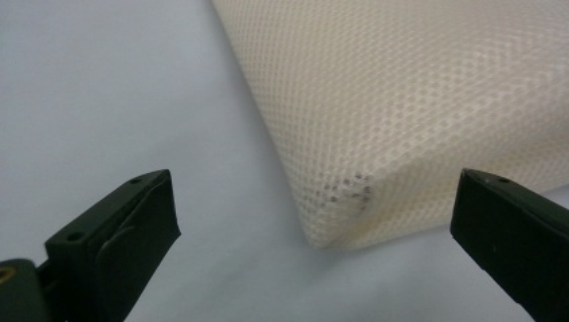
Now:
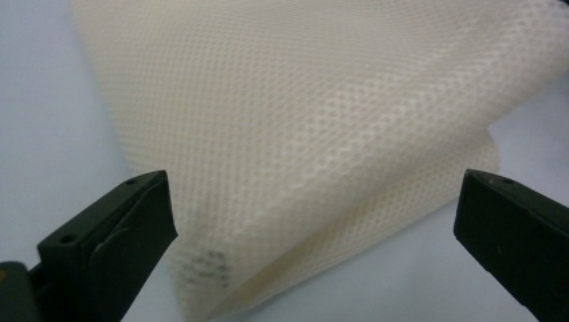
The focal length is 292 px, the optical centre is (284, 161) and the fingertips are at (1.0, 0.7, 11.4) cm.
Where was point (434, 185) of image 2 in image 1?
[553, 164]
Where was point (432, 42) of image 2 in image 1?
out of view
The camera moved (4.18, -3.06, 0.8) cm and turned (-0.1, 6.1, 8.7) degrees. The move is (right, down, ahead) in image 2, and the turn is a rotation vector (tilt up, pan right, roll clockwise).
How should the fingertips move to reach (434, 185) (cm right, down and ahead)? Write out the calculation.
In image 1: (553, 164)
Lens distortion: small
Without the rotation = (553, 164) rotated by (0.1, -6.1, -8.7) degrees = (498, 128)
Parallax in x = 498 - 434 = 64 px
Pixels from centre = 498 - 284 = 214 px
Depth = (focal length * move right - pixels from centre * move ahead) / parallax = (292 * 4.18 - 214 * 0.8) / 64 = (1220.56 - 171.2) / 64 = 1049.36 / 64 = 16.4 cm
Right of the camera = (x - centre x) * depth / focal length = (434 - 284) * 16.4 / 292 = 8.4 cm
Down from the camera = (y - centre y) * depth / focal length = (185 - 161) * 16.4 / 292 = 1.3 cm
From the fingertips = (right, down, depth) - fingertips = (8.4, 1.3, 16.4) - (1.0, 0.7, 11.4) = (7.4, 0.6, 5.0) cm
Is that point where the fingertips would close? no
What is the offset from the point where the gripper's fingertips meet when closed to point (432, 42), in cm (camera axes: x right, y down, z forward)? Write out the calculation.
In image 1: out of view, so can't triangulate
Depth: about 13.2 cm
Right of the camera = (x - centre x) * depth / focal length = (432 - 284) * 13.2 / 292 = 6.7 cm
Down from the camera = (y - centre y) * depth / focal length = (42 - 161) * 13.2 / 292 = -5.4 cm
From the fingertips = (right, down, depth) - fingertips = (6.7, -5.4, 13.2) - (1.0, 0.7, 11.4) = (5.7, -6.1, 1.8) cm
Is that point where the fingertips would close? no
